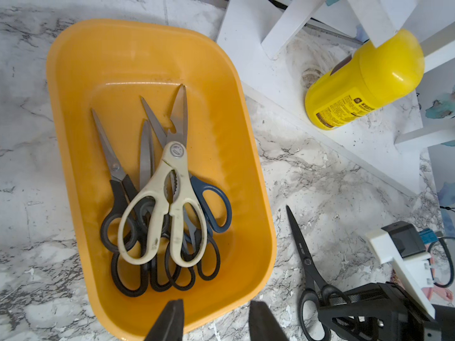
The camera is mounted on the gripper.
Distance from the fingertips to the scissors at (314,278): 255mm.
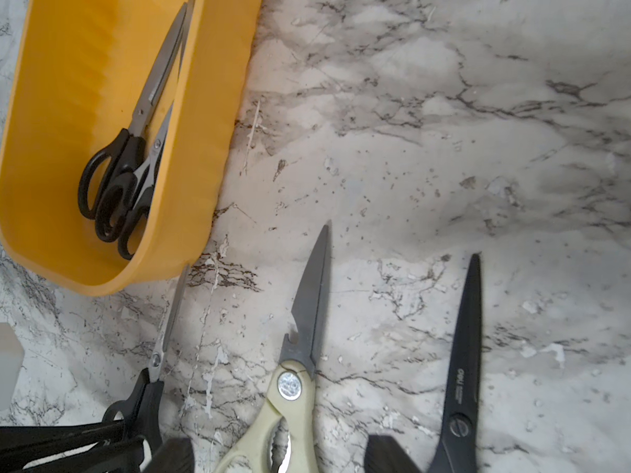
Distance from the fingertips to the black-bladed scissors at (452,468): 117mm.
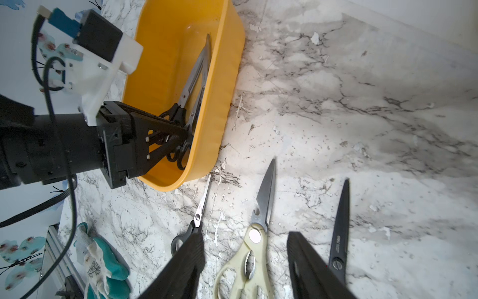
Distance from the fingertips to the teal glove at (107,284): 389mm.
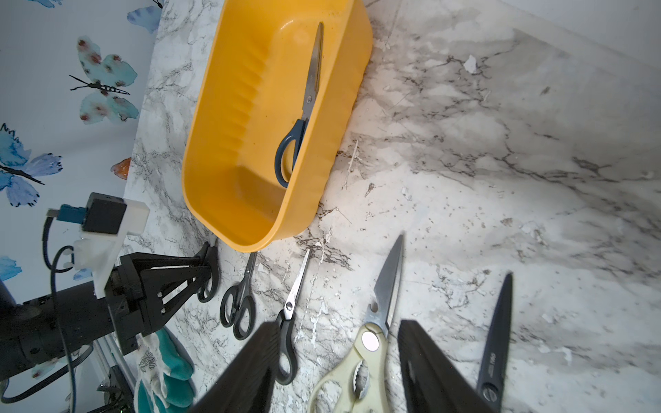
Distance from the fingertips to the teal glove at (164,392): 383mm.
